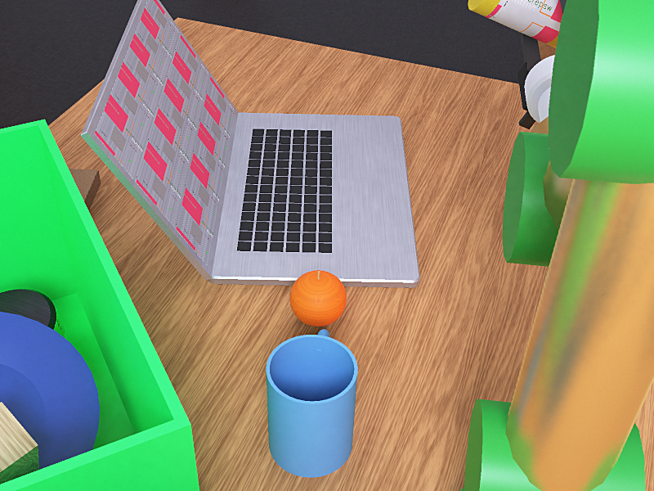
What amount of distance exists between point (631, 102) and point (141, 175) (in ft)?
2.039

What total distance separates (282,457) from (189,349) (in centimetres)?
17.8

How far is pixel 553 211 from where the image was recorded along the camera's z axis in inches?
23.09

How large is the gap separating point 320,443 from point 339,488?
5.4 cm

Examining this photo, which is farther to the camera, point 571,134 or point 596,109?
point 571,134

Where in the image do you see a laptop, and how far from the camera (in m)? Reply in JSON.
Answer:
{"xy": [251, 171], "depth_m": 1.094}

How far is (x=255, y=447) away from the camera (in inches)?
30.60

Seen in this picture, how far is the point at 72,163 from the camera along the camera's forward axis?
3.678 ft

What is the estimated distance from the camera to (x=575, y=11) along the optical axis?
0.393 m

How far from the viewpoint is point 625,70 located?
0.342 metres

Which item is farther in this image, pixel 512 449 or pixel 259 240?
pixel 259 240

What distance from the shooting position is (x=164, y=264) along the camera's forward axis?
0.969m

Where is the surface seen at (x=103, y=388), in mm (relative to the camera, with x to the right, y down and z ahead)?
(-221, 141, 823)

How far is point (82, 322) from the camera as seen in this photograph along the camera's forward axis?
0.891 meters

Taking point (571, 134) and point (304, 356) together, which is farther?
point (304, 356)

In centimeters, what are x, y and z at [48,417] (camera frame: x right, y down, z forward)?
(-23.5, 14.6, 70.5)

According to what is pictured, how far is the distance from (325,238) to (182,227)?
17.4cm

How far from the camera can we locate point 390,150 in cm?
114.2

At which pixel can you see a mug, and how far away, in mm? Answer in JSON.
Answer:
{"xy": [311, 425], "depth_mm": 705}
